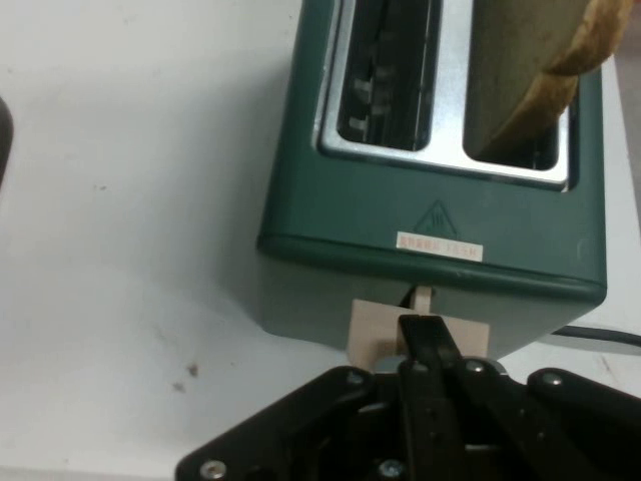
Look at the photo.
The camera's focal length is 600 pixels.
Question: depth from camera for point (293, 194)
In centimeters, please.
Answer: roughly 21.7 centimeters

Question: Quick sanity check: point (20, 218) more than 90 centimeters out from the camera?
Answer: no

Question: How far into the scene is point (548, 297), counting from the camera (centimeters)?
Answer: roughly 21.3 centimeters

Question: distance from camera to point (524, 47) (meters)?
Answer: roughly 0.234 meters

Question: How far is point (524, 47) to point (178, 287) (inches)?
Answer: roughly 9.3 inches

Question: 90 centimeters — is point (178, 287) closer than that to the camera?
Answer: yes

